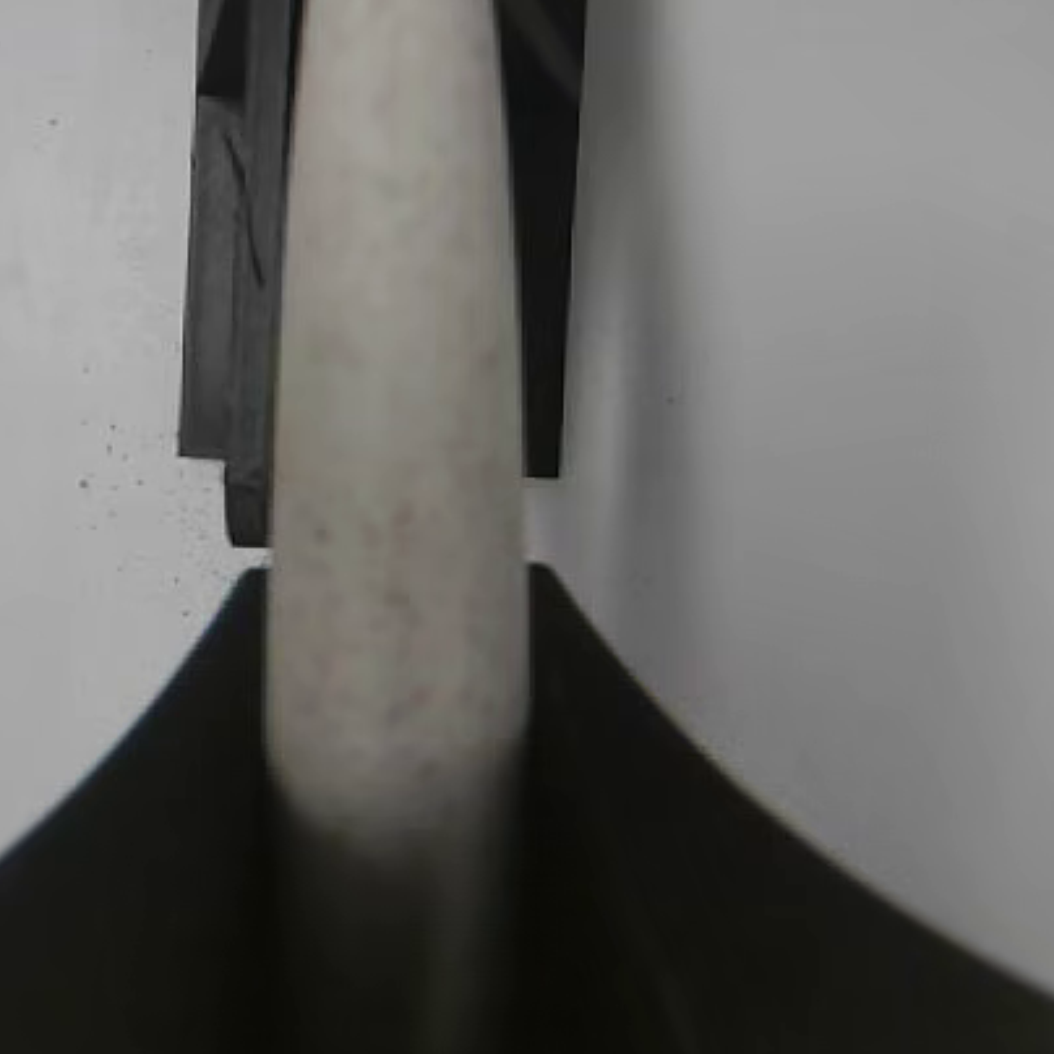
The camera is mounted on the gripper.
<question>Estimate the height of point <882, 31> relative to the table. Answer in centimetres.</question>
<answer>Its height is 0.0 centimeters.</answer>
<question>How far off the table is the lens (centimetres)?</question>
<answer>It's 26.4 centimeters up.</answer>
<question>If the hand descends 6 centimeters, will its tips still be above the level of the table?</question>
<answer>yes</answer>
